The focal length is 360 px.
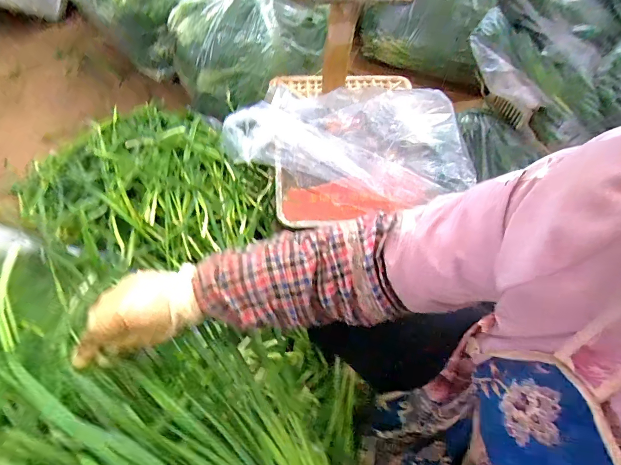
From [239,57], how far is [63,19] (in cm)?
91.7

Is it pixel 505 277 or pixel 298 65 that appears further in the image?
pixel 298 65

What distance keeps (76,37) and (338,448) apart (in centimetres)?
164.7

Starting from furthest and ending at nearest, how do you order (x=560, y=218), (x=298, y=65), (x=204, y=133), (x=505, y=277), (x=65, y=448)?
(x=298, y=65), (x=204, y=133), (x=65, y=448), (x=505, y=277), (x=560, y=218)

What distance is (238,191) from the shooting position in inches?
28.81

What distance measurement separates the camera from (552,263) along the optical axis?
202mm

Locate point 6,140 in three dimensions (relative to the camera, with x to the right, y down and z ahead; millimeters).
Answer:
(-941, -285, 1101)

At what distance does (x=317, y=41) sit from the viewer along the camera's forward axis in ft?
3.762

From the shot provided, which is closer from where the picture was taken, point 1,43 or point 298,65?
point 298,65

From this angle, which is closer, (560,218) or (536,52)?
(560,218)

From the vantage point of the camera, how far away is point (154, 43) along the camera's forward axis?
1.070 m

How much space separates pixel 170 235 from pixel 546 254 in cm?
60.4

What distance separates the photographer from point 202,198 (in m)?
0.683

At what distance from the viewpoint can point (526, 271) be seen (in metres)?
0.214

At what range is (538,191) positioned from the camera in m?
0.223

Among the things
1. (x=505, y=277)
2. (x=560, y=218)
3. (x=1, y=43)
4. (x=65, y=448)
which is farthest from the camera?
(x=1, y=43)

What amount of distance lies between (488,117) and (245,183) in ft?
1.823

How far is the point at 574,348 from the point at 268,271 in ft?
0.785

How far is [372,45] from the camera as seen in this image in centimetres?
117.5

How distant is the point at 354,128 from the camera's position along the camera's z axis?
675mm

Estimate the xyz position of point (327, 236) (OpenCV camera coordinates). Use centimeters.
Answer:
(1.8, 0.4, 36.5)

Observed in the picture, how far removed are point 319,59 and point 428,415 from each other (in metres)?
1.041

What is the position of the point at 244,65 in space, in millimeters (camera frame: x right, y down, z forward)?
(-186, -474, 1006)
